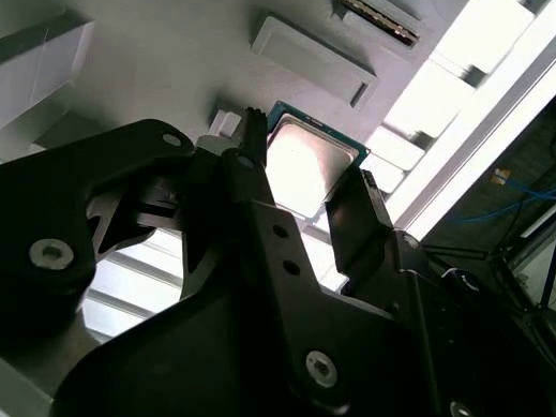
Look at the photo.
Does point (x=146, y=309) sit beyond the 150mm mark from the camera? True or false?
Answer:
True
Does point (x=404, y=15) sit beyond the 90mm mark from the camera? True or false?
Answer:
True
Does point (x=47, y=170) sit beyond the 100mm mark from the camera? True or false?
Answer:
False
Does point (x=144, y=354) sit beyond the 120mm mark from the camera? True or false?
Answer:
False
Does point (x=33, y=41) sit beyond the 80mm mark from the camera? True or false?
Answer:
True
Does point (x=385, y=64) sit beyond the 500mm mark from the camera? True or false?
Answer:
False
